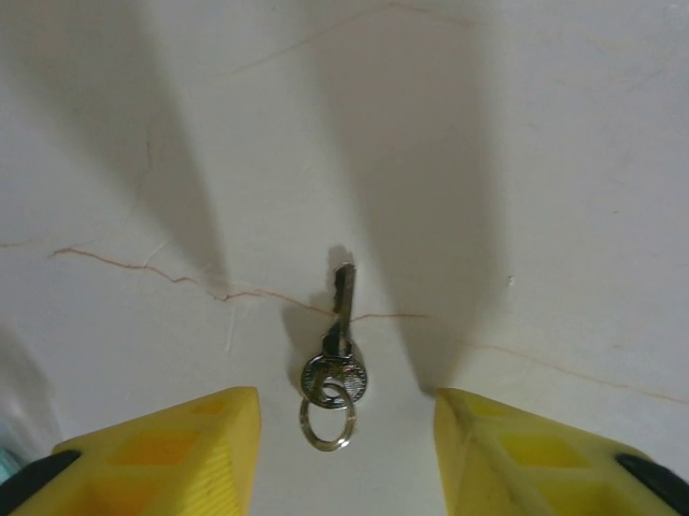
A straight line from the point at x=368, y=486 to the key at x=339, y=323 would be 0.042 m long.
Along the camera's viewing axis, the key at x=339, y=323 is 0.098 m out.
As the crow flies, the point at x=103, y=104 to the point at x=56, y=104 is 0.013 m.
Measured in 3D, the distance from the point at x=571, y=142 to the point at x=394, y=392 is 0.066 m.
Measured from the camera, the point at x=113, y=68 is 0.099 m away.
The point at x=162, y=224 and the point at x=113, y=68 sit about 0.038 m from each other.
Of the point at x=368, y=486 and the point at x=571, y=142, the camera is farther from the point at x=368, y=486.
